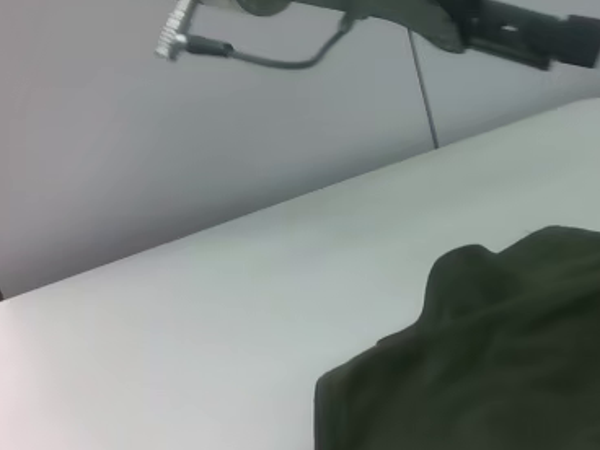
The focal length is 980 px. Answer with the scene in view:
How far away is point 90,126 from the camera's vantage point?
0.835 m

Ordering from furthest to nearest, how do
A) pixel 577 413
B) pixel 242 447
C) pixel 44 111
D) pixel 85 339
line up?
pixel 44 111 > pixel 85 339 > pixel 242 447 > pixel 577 413

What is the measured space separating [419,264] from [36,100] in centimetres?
35.7

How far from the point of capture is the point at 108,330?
0.706m

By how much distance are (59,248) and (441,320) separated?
0.414 meters

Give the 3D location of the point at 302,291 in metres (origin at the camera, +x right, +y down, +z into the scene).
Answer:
(0.002, 0.045, 0.674)

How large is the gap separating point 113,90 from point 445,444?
481 millimetres

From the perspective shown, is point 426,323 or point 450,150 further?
point 450,150

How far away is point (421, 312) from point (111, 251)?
1.210 ft

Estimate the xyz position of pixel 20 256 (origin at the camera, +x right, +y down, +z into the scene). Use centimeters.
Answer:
(-23.4, 2.6, 86.1)

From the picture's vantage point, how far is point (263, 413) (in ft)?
1.770

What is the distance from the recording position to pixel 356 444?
47.8 centimetres

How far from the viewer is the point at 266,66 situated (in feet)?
2.779

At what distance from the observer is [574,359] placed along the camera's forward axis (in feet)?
1.591

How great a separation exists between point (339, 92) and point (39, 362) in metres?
0.346

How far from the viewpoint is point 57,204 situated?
85.2cm

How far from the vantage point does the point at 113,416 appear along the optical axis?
1.927 feet

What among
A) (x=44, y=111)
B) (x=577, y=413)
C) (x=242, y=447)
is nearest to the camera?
(x=577, y=413)

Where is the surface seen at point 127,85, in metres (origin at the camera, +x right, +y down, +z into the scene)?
(-0.141, -0.115, 0.830)

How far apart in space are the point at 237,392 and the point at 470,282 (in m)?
0.153

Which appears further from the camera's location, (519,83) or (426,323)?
(519,83)

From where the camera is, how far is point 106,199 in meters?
0.859

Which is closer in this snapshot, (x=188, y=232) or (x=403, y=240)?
(x=403, y=240)
